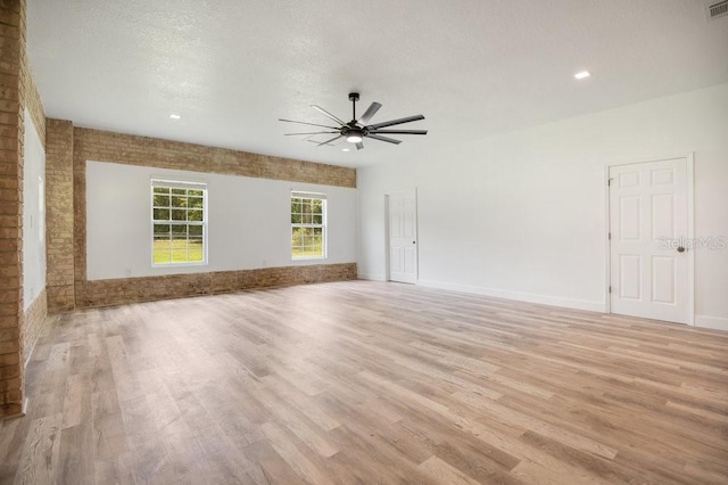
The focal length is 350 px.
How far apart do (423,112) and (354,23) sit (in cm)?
233

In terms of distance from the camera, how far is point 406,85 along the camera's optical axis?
13.7 ft

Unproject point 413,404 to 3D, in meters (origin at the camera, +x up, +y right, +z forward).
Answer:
(-1.10, 0.34, 2.38)

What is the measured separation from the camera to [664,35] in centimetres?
316

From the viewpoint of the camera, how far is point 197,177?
6.91 meters

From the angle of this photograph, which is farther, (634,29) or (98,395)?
(634,29)

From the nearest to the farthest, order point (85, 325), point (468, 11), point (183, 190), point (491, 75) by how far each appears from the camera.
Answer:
point (468, 11), point (491, 75), point (85, 325), point (183, 190)

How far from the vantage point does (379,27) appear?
3023 mm

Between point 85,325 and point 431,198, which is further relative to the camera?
point 431,198

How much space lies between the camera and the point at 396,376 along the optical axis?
287 cm

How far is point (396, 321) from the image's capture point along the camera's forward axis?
468 centimetres

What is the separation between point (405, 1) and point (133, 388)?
362 centimetres

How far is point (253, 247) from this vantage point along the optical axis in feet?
25.1

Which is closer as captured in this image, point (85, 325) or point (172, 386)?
point (172, 386)

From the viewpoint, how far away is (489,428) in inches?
82.1

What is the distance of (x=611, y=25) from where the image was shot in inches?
118

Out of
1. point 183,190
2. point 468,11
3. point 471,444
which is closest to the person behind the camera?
point 471,444

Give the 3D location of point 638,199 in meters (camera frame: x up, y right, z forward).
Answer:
(0.59, 3.81, 4.86)

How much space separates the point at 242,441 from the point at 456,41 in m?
3.58

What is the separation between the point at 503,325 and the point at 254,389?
3.17m

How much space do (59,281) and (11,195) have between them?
4.06m

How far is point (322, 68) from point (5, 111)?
8.49ft

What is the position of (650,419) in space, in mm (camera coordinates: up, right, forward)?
(-1102, 1783, 2186)
